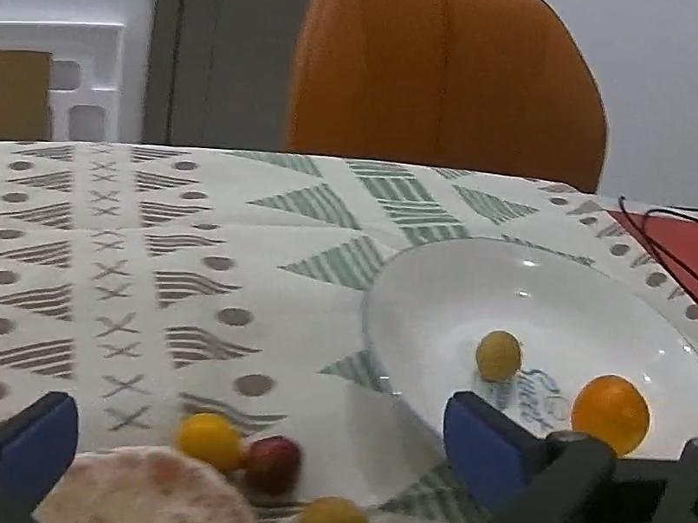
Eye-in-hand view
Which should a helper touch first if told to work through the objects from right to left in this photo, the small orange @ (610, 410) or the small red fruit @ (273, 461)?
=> the small orange
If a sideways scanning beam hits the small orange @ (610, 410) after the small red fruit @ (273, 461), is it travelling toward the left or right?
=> right
